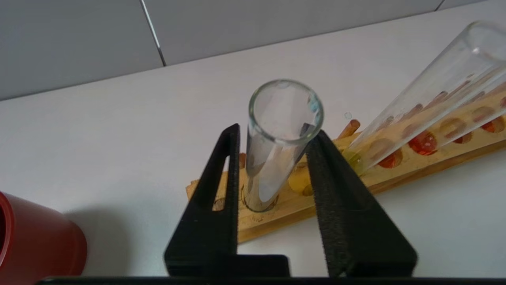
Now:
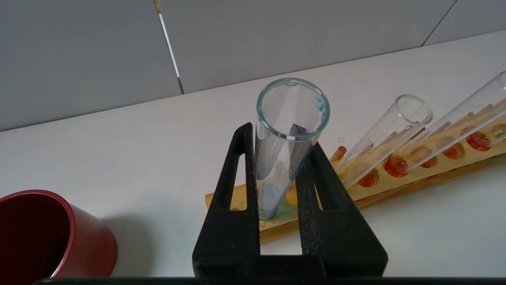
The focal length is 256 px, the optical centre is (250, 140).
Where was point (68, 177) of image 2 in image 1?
[28, 163]
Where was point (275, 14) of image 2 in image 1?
out of view
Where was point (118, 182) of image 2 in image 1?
[88, 168]
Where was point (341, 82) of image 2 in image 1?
[346, 51]
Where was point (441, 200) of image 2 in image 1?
[461, 181]
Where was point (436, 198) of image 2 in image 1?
[455, 180]
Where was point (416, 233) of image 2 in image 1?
[434, 220]
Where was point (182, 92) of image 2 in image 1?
[163, 64]
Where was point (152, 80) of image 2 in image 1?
[126, 47]
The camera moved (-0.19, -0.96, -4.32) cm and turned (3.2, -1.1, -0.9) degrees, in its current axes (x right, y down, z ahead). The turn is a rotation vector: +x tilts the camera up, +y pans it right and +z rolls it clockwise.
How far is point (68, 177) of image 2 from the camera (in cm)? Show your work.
In image 1: (28, 163)
Lens distortion: small
Corrected for the turn = (28, 163) rotated by (-3.2, 1.1, 0.9) degrees = (35, 174)
Disparity in x = 35 - 68 = -33 px
Pixels from centre = 35 - 250 = -215 px
Depth = (focal length · move right - pixels from centre · move ahead) / disparity = (256 · (-0.19) - (-215) · (-4.32)) / (-33) = (-48.64 - 928.8) / (-33) = -977.44 / (-33) = 29.6 cm
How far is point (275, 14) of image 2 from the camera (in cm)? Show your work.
In image 1: out of view, so can't triangulate
Depth by eye ≈ 29.3 cm
